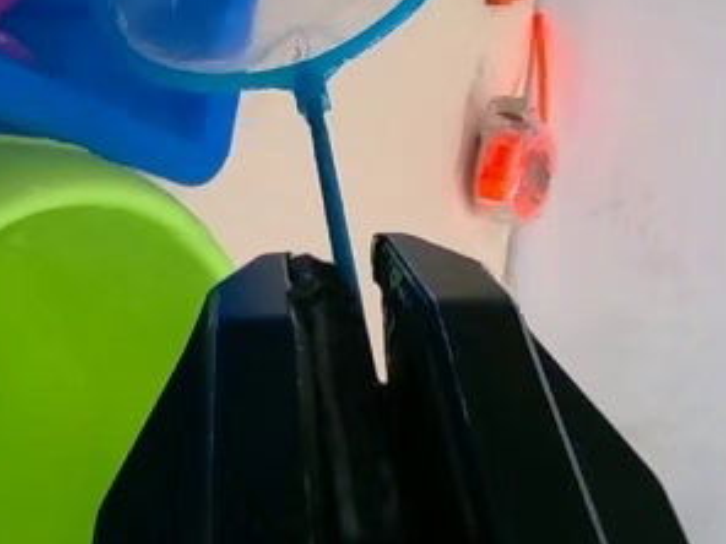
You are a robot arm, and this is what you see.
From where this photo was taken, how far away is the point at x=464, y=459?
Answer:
Somewhere near 0.065 meters.
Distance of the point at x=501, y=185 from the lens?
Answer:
About 0.566 meters from the camera.
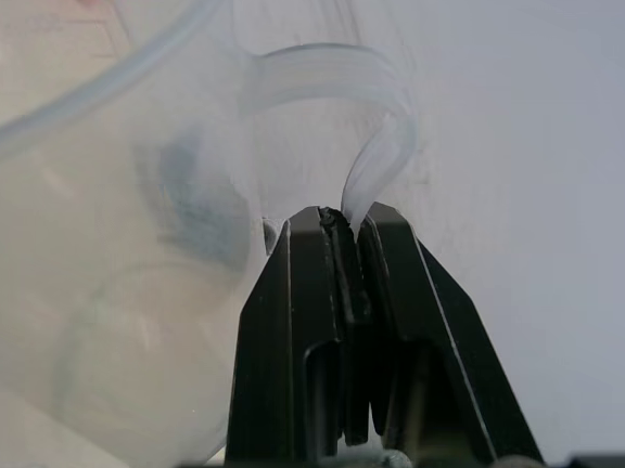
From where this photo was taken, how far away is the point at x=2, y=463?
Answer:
Somewhere near 0.116 meters.
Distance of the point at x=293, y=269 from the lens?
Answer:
About 0.063 meters from the camera.
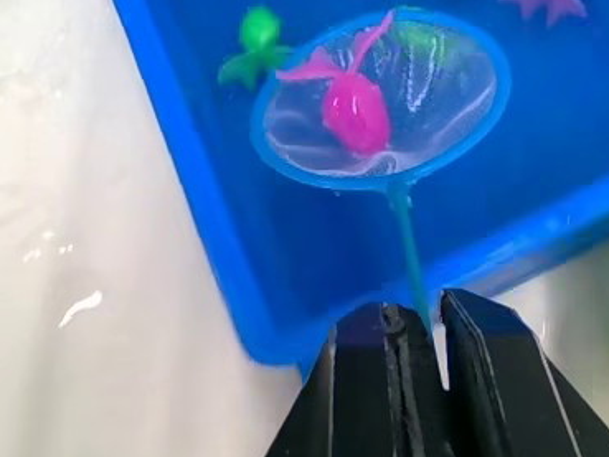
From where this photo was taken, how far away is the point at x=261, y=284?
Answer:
Somewhere near 0.185 meters.
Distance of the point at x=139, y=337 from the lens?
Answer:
About 0.269 meters from the camera.
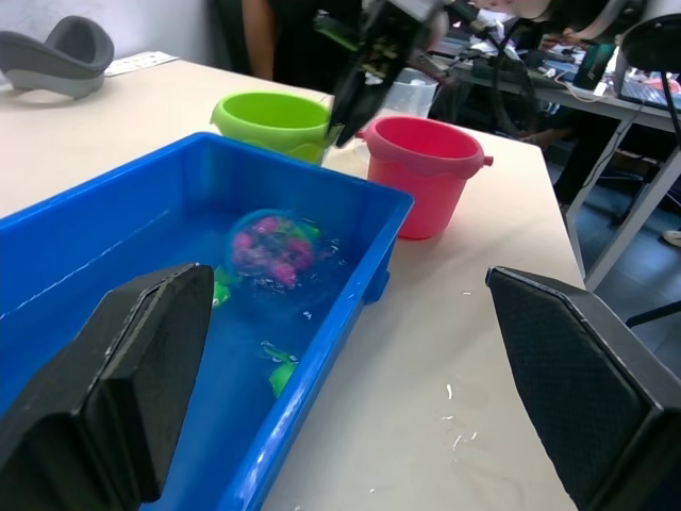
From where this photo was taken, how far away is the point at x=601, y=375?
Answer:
Somewhere near 0.062 meters.
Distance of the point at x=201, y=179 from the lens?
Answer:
About 0.360 meters from the camera.
